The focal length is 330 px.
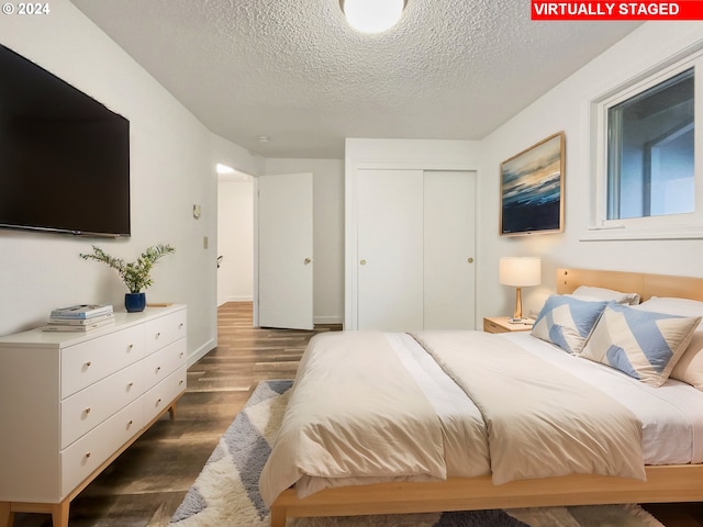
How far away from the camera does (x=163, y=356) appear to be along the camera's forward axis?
1937mm

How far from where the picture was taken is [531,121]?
9.74 ft

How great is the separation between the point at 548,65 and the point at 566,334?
6.13ft

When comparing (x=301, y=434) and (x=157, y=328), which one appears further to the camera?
(x=157, y=328)

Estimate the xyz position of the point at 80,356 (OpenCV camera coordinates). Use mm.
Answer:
(-1093, 375, 1323)

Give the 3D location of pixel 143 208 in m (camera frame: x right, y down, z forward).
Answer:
(-1.51, -0.40, 2.38)

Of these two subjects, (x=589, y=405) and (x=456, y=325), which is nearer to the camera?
(x=589, y=405)

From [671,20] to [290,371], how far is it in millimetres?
3450

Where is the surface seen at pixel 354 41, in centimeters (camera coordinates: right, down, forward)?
(2, -139, 204)

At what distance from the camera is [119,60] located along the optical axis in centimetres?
209

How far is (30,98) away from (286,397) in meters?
2.19

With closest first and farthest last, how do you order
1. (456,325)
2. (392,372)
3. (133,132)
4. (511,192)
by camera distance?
(392,372) < (133,132) < (511,192) < (456,325)

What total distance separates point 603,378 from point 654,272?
83 centimetres

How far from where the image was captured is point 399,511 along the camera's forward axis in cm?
121

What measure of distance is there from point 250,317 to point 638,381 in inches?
194

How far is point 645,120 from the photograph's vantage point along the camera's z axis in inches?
80.0

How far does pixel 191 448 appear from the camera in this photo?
1.86 meters

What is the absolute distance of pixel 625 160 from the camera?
2.17 metres

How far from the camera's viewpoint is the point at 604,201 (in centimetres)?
228

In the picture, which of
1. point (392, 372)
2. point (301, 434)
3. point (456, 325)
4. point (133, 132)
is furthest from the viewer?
point (456, 325)

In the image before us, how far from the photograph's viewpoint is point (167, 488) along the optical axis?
155cm

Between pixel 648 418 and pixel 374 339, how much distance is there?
1.30m

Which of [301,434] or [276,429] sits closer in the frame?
[301,434]
